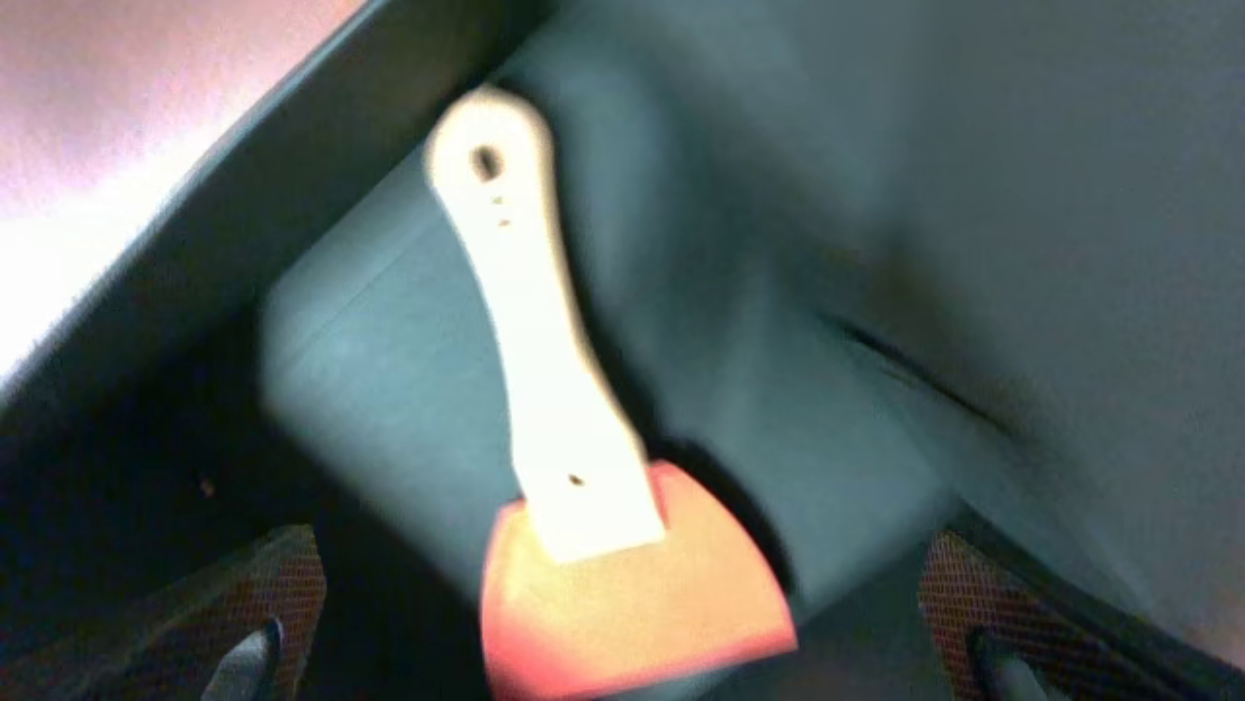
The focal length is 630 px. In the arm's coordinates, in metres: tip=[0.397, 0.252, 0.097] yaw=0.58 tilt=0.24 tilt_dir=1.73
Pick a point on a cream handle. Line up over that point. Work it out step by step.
Cream handle: pixel (576, 448)
Where the gripper would land: (587, 408)
Error right in the image ≈ -0.004 m
Error up in the image ≈ -0.013 m
Image right, in the arm's axes = (cos(yaw), sin(yaw)) = (cos(0.58), sin(0.58)) = (0.836, 0.548)
Image up, in the arm's axes = (-sin(yaw), cos(yaw)) = (-0.548, 0.836)
Move = error right × image right + error up × image up = -0.004 × (0.836, 0.548) + (-0.013) × (-0.548, 0.836) = (0.004, -0.013) m
New position = tip + move = (0.397, 0.252) + (0.004, -0.013) = (0.401, 0.239) m
Distance to move = √(0.004² + (-0.013)²) = 0.014 m
Lined up before moving (within 0.02 m)? 0.014 < 0.02, so yes
